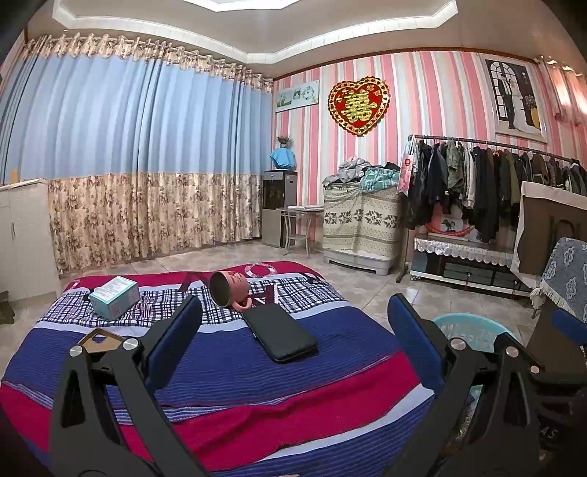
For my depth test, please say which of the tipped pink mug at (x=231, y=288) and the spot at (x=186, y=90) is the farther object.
The spot at (x=186, y=90)
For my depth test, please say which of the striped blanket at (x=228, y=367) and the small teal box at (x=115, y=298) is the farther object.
The small teal box
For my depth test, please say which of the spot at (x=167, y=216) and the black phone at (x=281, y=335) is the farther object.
The spot at (x=167, y=216)
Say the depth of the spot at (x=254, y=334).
363 mm
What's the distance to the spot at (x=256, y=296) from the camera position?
510 mm
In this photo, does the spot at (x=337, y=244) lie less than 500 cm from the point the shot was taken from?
Yes
